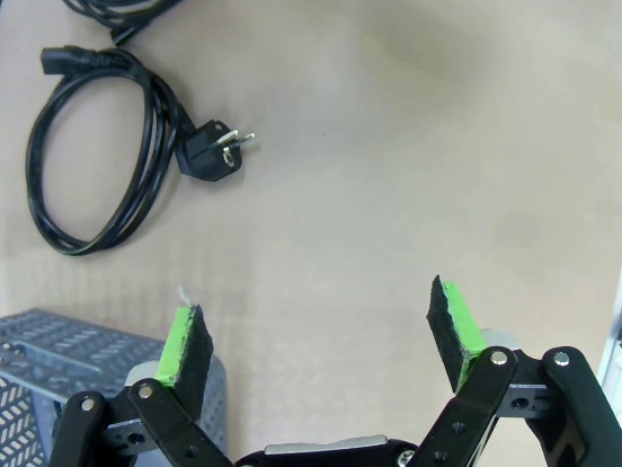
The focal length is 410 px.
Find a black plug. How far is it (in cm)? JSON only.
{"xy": [210, 151], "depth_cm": 25.2}
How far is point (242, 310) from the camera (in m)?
0.284
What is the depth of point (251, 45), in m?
0.278
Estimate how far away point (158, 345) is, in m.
0.275
